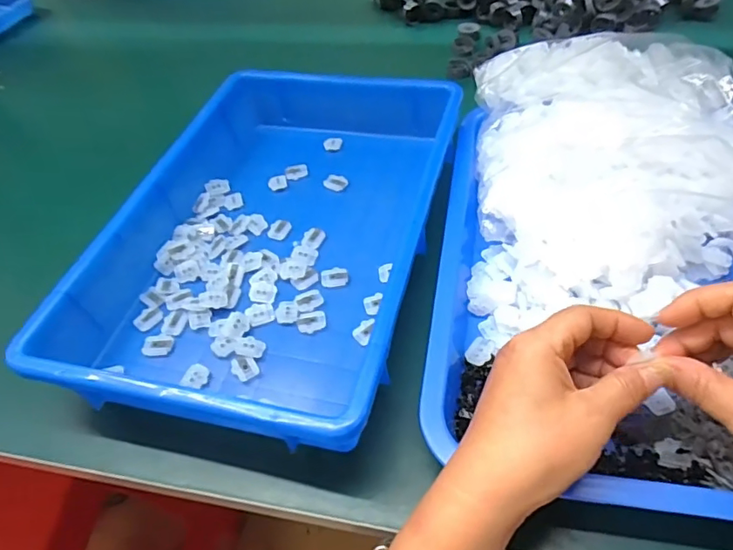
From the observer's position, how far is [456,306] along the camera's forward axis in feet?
1.292

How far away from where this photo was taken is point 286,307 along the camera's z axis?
42.7 centimetres

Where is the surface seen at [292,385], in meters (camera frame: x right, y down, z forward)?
(-0.053, 0.080, 0.387)

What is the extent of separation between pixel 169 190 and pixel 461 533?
1.275 feet

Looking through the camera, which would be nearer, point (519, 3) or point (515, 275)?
point (515, 275)

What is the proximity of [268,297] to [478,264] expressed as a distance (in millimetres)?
174

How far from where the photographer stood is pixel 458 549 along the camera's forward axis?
23.8cm

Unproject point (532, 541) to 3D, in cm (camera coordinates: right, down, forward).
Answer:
(9.7, 15.5, 30.2)

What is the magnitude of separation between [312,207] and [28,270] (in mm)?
350

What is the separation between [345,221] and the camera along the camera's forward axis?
488mm

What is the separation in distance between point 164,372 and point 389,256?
19.8 centimetres

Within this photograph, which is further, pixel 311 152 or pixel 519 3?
pixel 519 3

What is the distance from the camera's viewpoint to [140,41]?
2.638 ft

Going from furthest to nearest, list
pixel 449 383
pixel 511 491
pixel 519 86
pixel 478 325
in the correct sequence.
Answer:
pixel 519 86 > pixel 478 325 > pixel 449 383 > pixel 511 491

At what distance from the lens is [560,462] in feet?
0.802

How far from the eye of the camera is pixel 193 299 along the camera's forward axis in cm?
43.8

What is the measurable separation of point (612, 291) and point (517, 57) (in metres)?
0.288

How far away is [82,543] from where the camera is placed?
66.7 centimetres

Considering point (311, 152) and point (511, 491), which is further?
point (311, 152)

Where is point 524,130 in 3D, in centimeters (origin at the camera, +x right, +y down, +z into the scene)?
(14.5, -13.2, 48.1)

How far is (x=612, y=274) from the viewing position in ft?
1.212

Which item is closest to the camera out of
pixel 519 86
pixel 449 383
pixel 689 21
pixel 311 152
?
pixel 449 383

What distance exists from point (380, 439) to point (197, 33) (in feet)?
2.213
